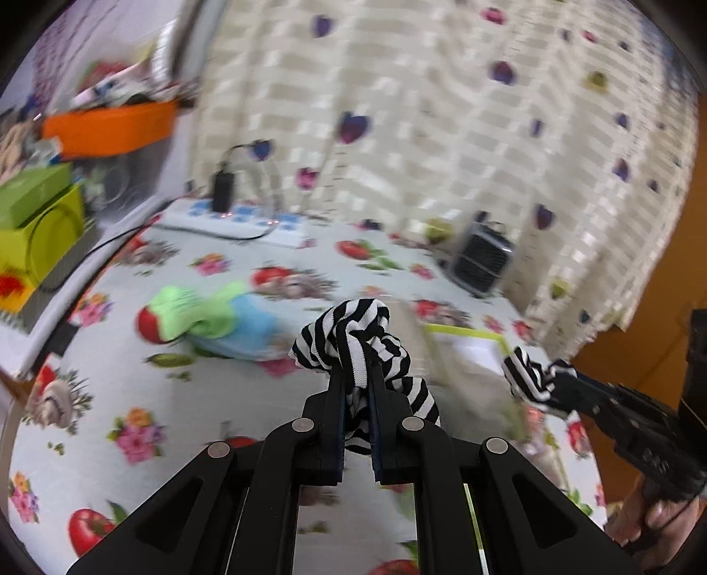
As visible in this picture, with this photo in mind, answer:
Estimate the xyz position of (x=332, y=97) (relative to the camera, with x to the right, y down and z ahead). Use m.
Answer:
(-0.036, -0.360, 0.383)

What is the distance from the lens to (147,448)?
5.99 inches

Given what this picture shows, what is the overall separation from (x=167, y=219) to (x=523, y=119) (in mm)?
725

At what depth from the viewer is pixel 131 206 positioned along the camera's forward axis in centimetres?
38.1

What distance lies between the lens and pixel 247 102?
36.4 centimetres

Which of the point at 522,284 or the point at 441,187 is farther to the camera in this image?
the point at 522,284

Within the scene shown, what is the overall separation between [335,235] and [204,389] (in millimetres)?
387

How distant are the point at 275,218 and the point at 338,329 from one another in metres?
0.390

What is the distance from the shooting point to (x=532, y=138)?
0.430 meters

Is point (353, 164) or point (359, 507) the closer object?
point (359, 507)

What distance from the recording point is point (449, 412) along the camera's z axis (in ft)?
0.718

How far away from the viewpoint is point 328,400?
0.091 metres

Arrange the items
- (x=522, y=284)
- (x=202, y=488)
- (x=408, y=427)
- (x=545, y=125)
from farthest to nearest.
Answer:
(x=522, y=284), (x=545, y=125), (x=408, y=427), (x=202, y=488)

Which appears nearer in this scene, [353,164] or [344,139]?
[344,139]

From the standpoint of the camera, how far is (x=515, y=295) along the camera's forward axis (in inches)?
25.78

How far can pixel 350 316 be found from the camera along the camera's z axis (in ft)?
0.397

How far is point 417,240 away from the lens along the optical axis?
2.046 feet

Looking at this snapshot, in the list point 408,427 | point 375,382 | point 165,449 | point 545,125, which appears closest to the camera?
point 408,427

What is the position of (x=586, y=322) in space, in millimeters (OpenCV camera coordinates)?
(829, 76, 699)

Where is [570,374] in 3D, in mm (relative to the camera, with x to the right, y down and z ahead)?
(141, 48, 130)

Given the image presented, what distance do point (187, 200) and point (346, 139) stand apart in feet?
1.034

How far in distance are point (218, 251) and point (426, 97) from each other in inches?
17.53

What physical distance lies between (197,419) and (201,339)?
0.079 metres
